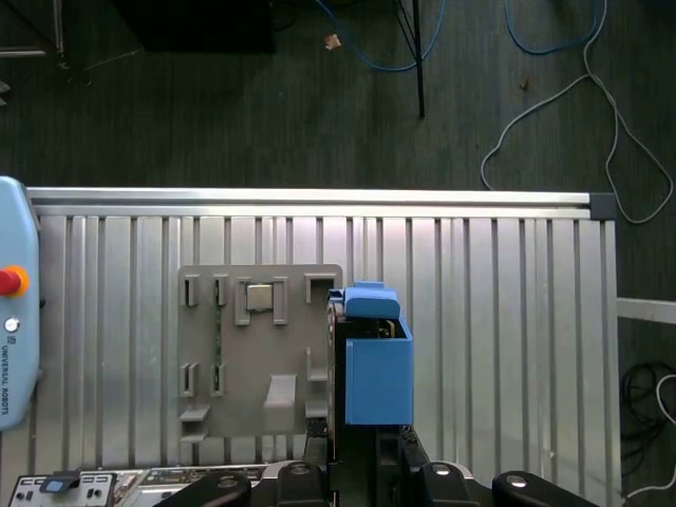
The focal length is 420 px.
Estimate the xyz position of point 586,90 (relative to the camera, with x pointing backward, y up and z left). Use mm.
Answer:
(-1472, 598, -885)

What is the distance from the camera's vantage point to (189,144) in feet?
4.377

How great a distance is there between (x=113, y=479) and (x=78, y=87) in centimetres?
133.8

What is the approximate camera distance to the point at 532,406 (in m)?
0.559

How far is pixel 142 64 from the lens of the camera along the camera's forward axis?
1.337 metres

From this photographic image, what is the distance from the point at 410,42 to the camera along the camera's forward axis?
1.420 metres

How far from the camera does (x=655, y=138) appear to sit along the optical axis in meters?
1.482

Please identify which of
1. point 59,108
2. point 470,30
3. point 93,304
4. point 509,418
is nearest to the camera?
point 93,304

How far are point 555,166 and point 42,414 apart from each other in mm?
1546

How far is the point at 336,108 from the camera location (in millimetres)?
1384

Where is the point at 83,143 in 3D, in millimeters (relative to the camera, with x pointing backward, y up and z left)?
(-1307, 364, 804)

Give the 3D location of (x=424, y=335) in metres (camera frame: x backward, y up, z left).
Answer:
(-0.553, -0.102, -0.113)

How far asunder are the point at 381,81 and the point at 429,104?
178 millimetres

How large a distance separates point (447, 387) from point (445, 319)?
0.089m

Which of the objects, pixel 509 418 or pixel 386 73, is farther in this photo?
pixel 386 73

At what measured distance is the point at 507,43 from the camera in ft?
4.775

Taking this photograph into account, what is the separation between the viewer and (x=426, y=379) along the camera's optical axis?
0.550 m

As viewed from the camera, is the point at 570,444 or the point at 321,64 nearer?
the point at 570,444

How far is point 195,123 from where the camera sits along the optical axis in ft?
4.398

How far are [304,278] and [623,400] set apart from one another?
4.702ft

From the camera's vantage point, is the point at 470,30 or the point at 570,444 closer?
the point at 570,444

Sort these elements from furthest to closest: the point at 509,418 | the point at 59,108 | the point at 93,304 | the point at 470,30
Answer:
the point at 470,30
the point at 59,108
the point at 509,418
the point at 93,304

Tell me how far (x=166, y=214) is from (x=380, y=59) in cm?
113.2
